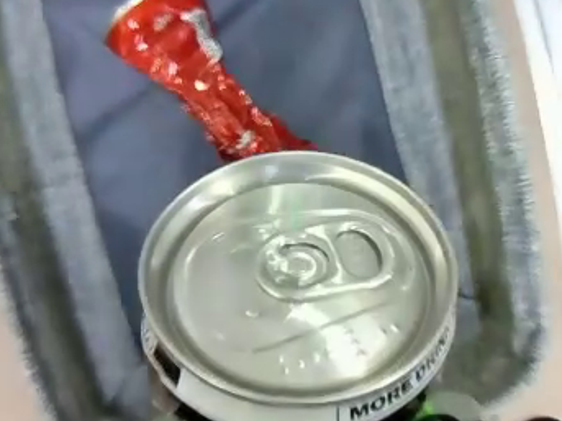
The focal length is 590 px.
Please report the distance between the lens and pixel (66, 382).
251mm or so.
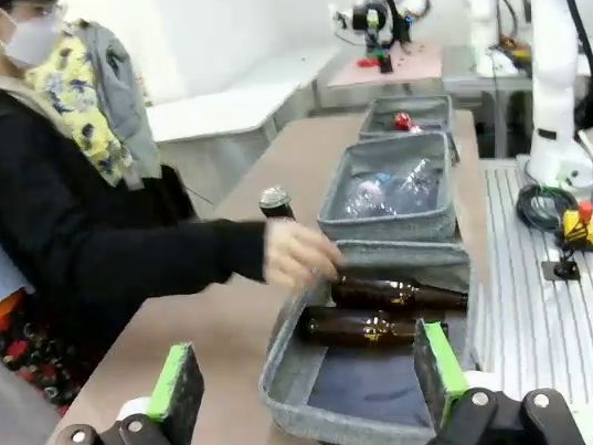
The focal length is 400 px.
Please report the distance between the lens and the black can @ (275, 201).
654mm or so.
